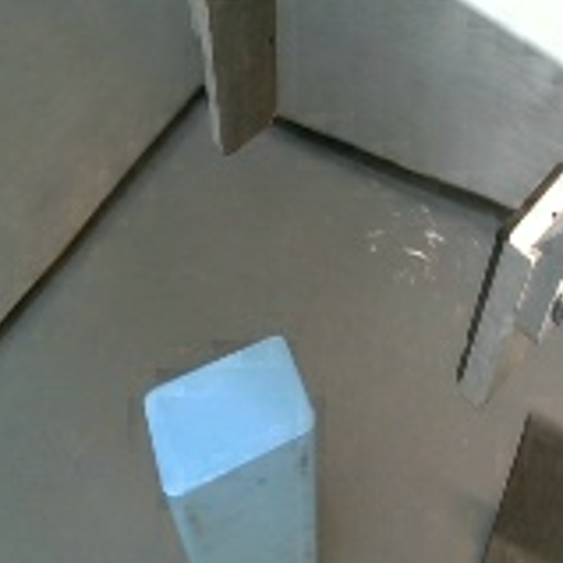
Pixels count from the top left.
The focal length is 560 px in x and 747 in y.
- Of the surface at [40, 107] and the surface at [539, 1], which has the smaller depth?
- the surface at [539, 1]
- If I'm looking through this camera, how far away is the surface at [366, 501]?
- about 23.6 cm
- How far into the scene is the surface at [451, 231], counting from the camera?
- about 32.0 cm
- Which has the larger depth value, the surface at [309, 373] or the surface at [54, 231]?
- the surface at [54, 231]
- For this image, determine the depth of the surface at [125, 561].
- about 22.9 cm
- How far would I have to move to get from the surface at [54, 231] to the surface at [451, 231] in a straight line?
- about 22.5 cm
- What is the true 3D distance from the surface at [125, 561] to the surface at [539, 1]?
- about 21.9 cm
